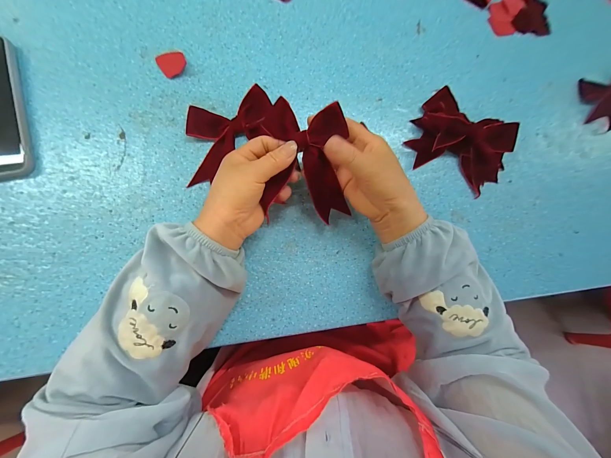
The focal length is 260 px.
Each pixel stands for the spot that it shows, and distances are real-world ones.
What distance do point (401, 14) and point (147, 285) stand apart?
49.4cm

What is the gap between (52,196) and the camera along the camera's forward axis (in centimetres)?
29.8

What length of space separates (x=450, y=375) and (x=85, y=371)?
0.35m

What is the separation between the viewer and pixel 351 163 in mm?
247

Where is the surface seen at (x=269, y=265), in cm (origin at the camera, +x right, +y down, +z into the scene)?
(-4.5, 4.6, 32.2)

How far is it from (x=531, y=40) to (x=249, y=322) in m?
0.60

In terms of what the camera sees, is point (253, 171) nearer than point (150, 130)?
Yes

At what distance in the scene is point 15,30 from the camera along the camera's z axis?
0.31 meters

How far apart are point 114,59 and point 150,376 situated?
1.220 feet

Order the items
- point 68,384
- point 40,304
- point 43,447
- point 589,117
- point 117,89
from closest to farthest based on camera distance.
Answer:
point 43,447
point 68,384
point 40,304
point 117,89
point 589,117

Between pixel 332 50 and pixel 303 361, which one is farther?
pixel 332 50

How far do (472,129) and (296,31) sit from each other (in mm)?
276

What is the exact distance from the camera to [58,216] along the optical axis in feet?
0.98

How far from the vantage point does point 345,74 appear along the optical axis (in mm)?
363

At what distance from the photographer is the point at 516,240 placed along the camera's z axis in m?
0.37

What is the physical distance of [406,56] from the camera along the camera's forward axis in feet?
1.24

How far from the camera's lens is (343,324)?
323mm

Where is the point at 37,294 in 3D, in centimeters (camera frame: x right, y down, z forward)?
(-29.9, 7.4, 28.7)

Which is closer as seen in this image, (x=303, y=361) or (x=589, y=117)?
(x=303, y=361)

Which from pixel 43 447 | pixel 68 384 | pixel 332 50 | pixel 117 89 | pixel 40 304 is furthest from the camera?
pixel 332 50

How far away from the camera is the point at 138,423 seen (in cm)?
21.8

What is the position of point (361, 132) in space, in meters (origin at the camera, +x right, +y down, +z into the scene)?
(0.060, -0.104, 0.276)

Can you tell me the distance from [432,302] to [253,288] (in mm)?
203
